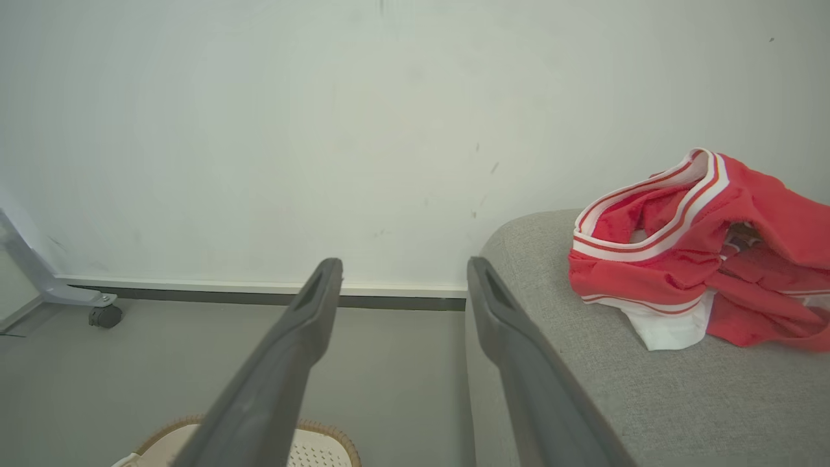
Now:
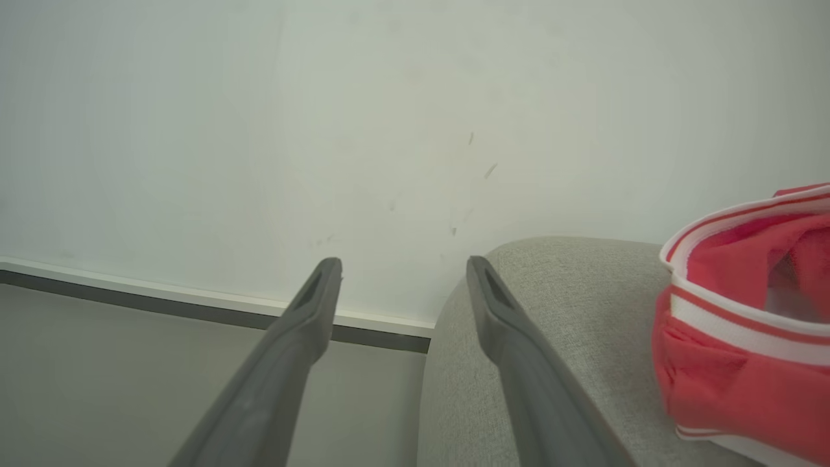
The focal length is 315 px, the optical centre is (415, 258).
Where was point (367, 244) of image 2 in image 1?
[410, 233]
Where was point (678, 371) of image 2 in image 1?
[574, 272]
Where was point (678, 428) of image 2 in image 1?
[581, 299]
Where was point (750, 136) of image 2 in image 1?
[689, 114]
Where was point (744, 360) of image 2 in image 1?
[595, 263]
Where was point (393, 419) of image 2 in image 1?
[445, 357]
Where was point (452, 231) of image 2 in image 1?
[472, 214]
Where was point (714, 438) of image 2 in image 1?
[598, 301]
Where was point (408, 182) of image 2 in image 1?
[435, 184]
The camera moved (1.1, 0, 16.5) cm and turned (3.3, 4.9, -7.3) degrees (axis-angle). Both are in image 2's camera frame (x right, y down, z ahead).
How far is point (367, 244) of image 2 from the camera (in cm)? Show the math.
Match in image 1: (410, 233)
Lens distortion: small
Corrected for the turn = (410, 233) rotated by (-3.3, -4.9, 7.3) degrees = (385, 249)
Disparity in x = 385 - 367 = 18 px
Pixels from centre = 385 - 415 = -30 px
Depth = (focal length * move right - pixels from centre * move ahead) / disparity = (315 * 1.1 - (-30) * 16.5) / 18 = (346.5 - (-495)) / 18 = 841.5 / 18 = 46.8 cm
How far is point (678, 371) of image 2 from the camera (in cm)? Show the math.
Match in image 1: (574, 272)
Lens distortion: too large to triangulate
Depth ~ 11.5 cm
